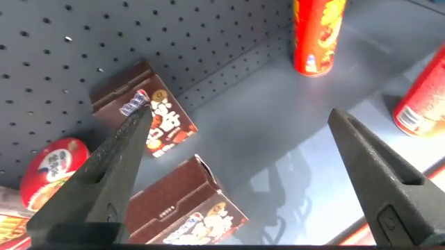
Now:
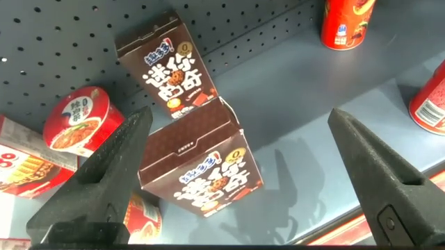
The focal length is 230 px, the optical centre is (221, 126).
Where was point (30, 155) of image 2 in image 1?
[8, 216]
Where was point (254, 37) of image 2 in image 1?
[227, 71]
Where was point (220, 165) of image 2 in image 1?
[202, 220]
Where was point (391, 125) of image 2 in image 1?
hidden
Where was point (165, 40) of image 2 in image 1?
[139, 91]
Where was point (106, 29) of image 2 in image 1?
[79, 84]
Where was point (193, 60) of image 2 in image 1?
[169, 104]
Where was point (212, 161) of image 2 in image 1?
[194, 220]
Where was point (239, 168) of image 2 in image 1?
[222, 217]
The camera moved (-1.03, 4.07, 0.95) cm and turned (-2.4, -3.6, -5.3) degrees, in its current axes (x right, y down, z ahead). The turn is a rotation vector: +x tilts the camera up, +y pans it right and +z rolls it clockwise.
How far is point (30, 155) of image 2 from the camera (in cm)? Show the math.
Same point in image 1: (8, 216)
Lens distortion: small
Without the rotation = (8, 216) rotated by (2.4, 3.6, 5.3) degrees = (30, 183)
Disparity in y = 183 - 155 = 28 px
Pixels from centre = 183 - 126 = 57 px
Depth = (focal length × move down - pixels from centre × move ahead) / disparity = (230 × 4.07 - 57 × 0.95) / 28 = (936.1 - 54.15) / 28 = 881.95 / 28 = 31.5 cm
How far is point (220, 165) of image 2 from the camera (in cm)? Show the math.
Same point in image 1: (202, 220)
Lens distortion: small
Without the rotation = (202, 220) rotated by (2.4, 3.6, 5.3) degrees = (209, 207)
Disparity in y = 207 - 165 = 42 px
Pixels from centre = 207 - 126 = 81 px
Depth = (focal length × move down - pixels from centre × move ahead) / disparity = (230 × 4.07 - 81 × 0.95) / 42 = (936.1 - 76.95) / 42 = 859.15 / 42 = 20.5 cm
